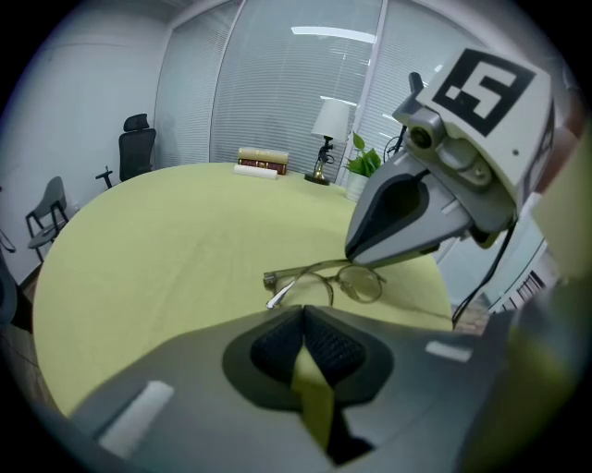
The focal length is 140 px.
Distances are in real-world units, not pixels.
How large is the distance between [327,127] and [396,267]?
22.68 inches

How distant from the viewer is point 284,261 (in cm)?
16.5

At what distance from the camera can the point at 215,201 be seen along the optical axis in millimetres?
259

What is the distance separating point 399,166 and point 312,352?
0.170 metres

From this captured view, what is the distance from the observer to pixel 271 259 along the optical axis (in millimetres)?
164

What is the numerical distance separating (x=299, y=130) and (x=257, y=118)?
1.048 ft

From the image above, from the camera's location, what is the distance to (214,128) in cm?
87.1

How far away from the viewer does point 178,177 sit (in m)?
0.355

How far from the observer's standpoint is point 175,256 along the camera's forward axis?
0.426 ft

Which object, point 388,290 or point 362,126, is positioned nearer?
point 388,290

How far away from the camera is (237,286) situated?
0.123m

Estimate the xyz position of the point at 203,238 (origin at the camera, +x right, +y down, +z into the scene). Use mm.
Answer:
(-127, 5, 166)

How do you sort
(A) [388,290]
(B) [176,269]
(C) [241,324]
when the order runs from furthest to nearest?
1. (A) [388,290]
2. (B) [176,269]
3. (C) [241,324]

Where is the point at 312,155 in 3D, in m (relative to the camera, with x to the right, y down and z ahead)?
(0.086, -0.512, 0.827)

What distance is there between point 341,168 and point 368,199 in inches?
31.88

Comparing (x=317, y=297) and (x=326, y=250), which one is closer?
(x=317, y=297)

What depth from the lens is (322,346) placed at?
0.246 ft
